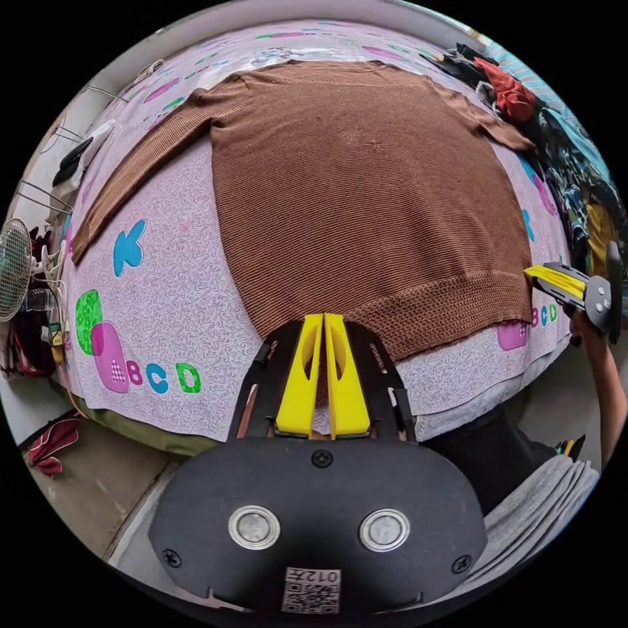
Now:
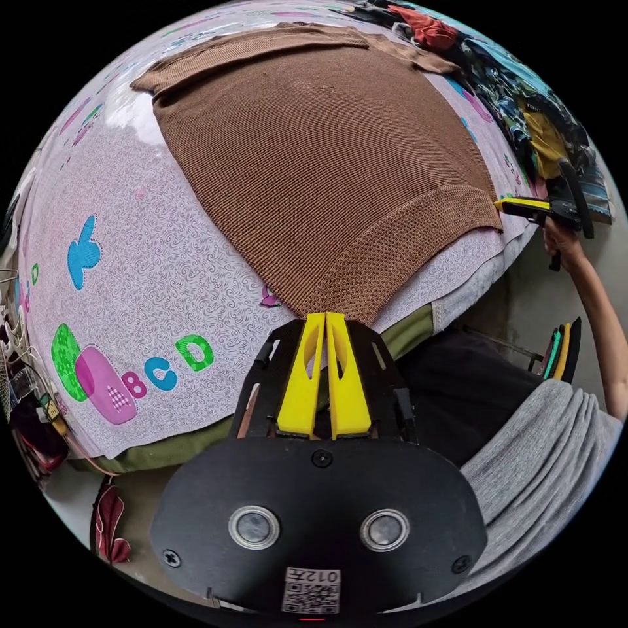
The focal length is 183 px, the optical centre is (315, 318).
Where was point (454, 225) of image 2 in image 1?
[470, 319]
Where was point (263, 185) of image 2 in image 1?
[279, 237]
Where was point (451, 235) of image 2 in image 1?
[463, 329]
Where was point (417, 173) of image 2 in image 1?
[444, 253]
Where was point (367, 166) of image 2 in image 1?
[390, 238]
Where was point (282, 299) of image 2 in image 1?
hidden
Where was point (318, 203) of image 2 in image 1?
[325, 268]
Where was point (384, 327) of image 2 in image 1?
hidden
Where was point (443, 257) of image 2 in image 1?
[446, 350]
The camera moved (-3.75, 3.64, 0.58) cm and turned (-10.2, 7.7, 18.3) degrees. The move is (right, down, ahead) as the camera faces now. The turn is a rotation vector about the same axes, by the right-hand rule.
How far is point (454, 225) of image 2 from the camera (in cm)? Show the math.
In image 1: (470, 319)
Lens distortion: too large to triangulate
Depth ≈ 18.8 cm
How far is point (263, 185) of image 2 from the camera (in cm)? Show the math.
In image 1: (279, 237)
Lens distortion: too large to triangulate
Depth ≈ 14.8 cm
